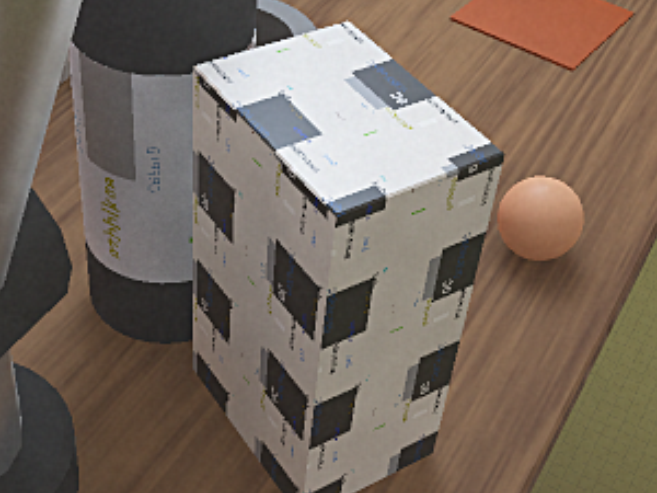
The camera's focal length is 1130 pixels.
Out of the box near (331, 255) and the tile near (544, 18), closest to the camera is the box.
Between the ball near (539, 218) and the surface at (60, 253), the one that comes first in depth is the surface at (60, 253).
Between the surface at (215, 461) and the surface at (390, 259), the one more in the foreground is the surface at (390, 259).
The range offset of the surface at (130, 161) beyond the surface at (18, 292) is 3.3 inches.
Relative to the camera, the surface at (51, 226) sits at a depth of 15.0 inches.
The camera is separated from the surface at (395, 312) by 15.9 inches.
